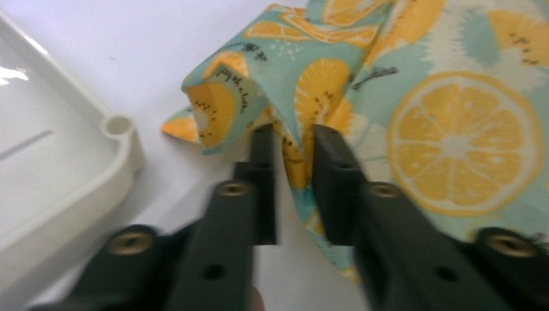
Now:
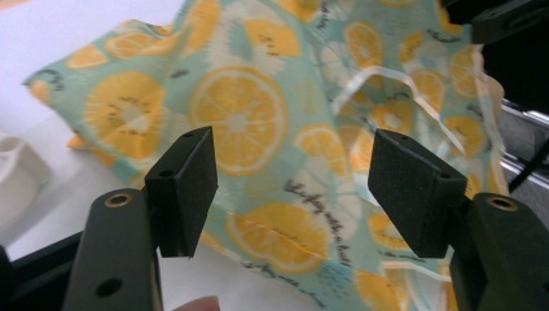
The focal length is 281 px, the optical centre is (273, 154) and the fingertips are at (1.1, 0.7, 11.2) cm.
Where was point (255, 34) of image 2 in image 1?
[504, 31]
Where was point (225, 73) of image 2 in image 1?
[453, 79]
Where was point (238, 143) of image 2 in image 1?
[454, 173]
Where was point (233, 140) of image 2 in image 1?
[445, 168]
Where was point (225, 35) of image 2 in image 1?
[456, 28]
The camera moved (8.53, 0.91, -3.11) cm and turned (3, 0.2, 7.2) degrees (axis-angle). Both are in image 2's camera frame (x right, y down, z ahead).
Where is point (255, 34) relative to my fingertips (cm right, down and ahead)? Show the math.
Match in image 1: (504, 31)
Lens distortion: small
With the camera's turn undone = (504, 31) rotated by (-3, -0.2, -7.2) degrees = (481, 22)
Parallax in x = 481 - 255 = 226 px
Pixels from centre = 481 - 273 = 208 px
Depth = (focal length * move right - pixels from centre * move ahead) / parallax = (281 * 8.53 - 208 * (-3.11)) / 226 = (2396.93 - (-646.88)) / 226 = 3043.81 / 226 = 13.5 cm
Right of the camera = (x - centre x) * depth / focal length = (255 - 273) * 13.5 / 281 = -0.9 cm
Down from the camera = (y - centre y) * depth / focal length = (34 - 154) * 13.5 / 281 = -5.8 cm
Offset = (right, down, depth) - fingertips = (-0.9, -5.8, 13.5) - (1.1, 0.7, 11.2) = (-2.0, -6.5, 2.3) cm
Would the fingertips close on that exact spot? no
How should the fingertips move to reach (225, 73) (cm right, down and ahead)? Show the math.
Match in image 1: (453, 79)
Lens distortion: small
With the camera's turn undone = (453, 79) rotated by (-3, -0.2, -7.2) degrees = (439, 73)
Parallax in x = 439 - 225 = 214 px
Pixels from centre = 439 - 273 = 166 px
Depth = (focal length * move right - pixels from centre * move ahead) / parallax = (281 * 8.53 - 166 * (-3.11)) / 214 = (2396.93 - (-516.26)) / 214 = 2913.19 / 214 = 13.6 cm
Right of the camera = (x - centre x) * depth / focal length = (225 - 273) * 13.6 / 281 = -2.3 cm
Down from the camera = (y - centre y) * depth / focal length = (73 - 154) * 13.6 / 281 = -3.9 cm
Offset = (right, down, depth) - fingertips = (-2.3, -3.9, 13.6) - (1.1, 0.7, 11.2) = (-3.4, -4.6, 2.4) cm
Would the fingertips close on that exact spot? no
